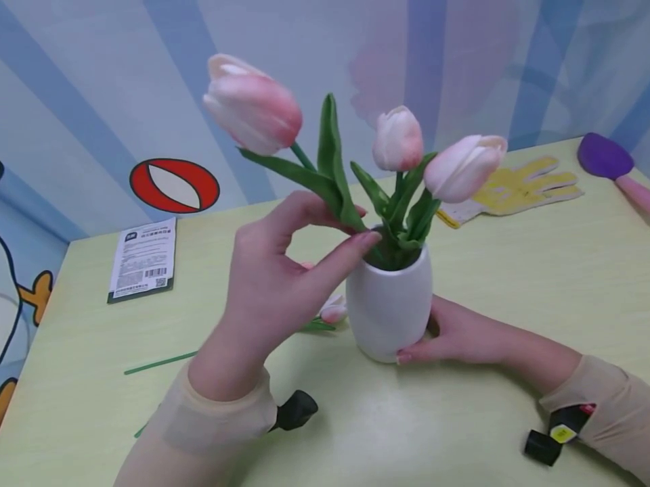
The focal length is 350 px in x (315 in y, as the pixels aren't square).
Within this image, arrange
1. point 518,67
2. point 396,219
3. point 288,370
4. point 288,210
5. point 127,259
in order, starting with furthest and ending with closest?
point 127,259 > point 518,67 > point 288,370 > point 396,219 > point 288,210

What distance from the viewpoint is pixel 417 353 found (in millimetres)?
366

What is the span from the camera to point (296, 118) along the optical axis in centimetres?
15.5

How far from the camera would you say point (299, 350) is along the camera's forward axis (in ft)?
1.53

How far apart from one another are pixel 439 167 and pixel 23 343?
2.095 ft

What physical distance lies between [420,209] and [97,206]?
0.57m

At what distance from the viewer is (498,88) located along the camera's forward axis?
538 millimetres

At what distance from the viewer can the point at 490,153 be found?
0.19 meters

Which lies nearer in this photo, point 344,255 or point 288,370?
point 344,255

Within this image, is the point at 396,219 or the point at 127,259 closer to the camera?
the point at 396,219

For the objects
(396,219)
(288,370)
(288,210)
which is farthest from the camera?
(288,370)

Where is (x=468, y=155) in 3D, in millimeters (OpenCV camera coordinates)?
(78, -53, 193)

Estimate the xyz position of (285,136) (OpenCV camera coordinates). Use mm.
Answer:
(-18, -52, 154)

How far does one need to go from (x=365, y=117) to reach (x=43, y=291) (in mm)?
614

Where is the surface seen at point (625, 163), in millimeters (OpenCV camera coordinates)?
(487, -144, 586)

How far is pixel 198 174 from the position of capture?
57.0 centimetres

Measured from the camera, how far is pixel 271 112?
14.4cm

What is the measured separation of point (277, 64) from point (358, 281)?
0.35 m

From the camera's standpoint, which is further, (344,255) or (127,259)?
(127,259)

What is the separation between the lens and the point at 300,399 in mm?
310

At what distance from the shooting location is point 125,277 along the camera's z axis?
22.57 inches

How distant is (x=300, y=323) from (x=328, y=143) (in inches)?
5.25

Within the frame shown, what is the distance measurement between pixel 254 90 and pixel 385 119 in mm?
109
